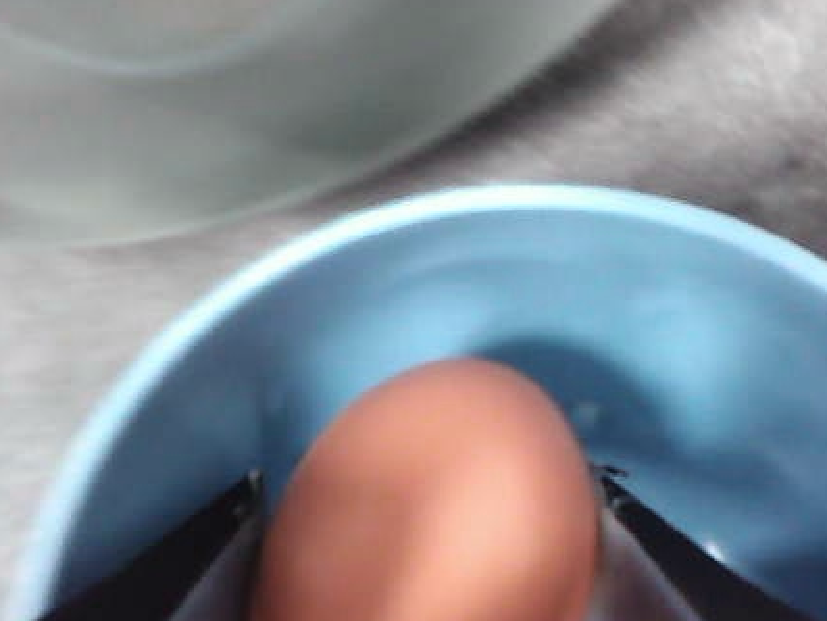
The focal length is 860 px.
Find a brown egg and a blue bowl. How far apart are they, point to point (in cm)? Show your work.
Brown egg: at (429, 556), depth ≈ 9.7 cm
Blue bowl: at (783, 416), depth ≈ 11.7 cm
Offset across the image ≈ 5.0 cm
Depth offset = 11.7 − 9.7 = 2.0 cm
Straight-line distance = √(offset across the image² + depth offset²) = √(5.0² + 2.0²) = 5.4 cm
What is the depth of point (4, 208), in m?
0.168
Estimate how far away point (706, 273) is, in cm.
10.1
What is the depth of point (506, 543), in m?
0.099
